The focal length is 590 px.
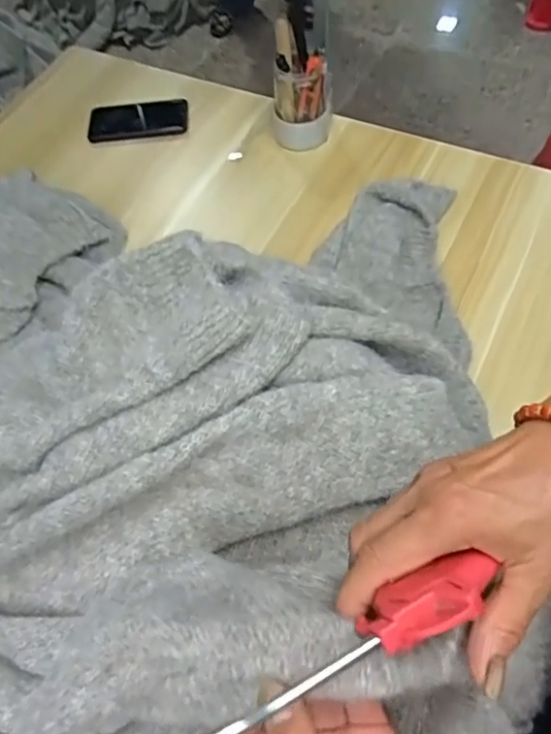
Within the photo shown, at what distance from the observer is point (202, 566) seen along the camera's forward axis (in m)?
0.347

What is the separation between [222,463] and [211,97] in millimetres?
700

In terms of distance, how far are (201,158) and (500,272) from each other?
47.2 centimetres

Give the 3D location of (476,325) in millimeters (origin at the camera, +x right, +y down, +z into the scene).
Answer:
(266, -55, 781)

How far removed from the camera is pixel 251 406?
1.462ft

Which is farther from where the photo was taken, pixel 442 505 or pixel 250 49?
pixel 250 49

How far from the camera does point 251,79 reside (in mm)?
2068

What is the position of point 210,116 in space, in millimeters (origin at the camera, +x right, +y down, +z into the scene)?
(-101, -387, 914)

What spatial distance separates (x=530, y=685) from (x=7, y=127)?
37.46 inches

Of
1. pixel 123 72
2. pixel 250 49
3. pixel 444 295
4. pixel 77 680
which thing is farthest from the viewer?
pixel 250 49

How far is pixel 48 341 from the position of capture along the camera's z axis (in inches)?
22.03

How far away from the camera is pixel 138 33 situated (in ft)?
7.085

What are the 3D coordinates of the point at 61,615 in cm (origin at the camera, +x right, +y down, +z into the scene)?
(-16.9, 19.7, 46.3)

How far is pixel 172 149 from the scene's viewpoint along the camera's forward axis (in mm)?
910

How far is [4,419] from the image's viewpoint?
512mm

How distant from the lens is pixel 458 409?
0.535 m

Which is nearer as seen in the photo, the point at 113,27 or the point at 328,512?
the point at 328,512

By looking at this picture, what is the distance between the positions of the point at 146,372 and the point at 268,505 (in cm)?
13.8

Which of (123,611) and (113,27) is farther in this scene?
(113,27)

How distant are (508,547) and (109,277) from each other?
382 millimetres

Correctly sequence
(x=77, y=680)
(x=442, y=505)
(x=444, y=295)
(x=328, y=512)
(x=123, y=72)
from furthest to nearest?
1. (x=123, y=72)
2. (x=444, y=295)
3. (x=328, y=512)
4. (x=77, y=680)
5. (x=442, y=505)

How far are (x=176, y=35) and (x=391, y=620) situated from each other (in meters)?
2.436

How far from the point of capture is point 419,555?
27.7 cm
